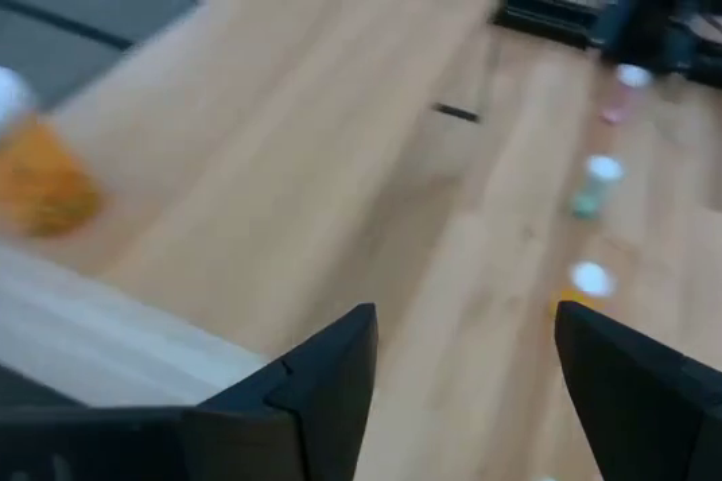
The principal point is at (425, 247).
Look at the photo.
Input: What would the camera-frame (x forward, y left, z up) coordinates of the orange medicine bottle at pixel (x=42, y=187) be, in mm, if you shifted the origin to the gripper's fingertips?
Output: (85, 183, 46)
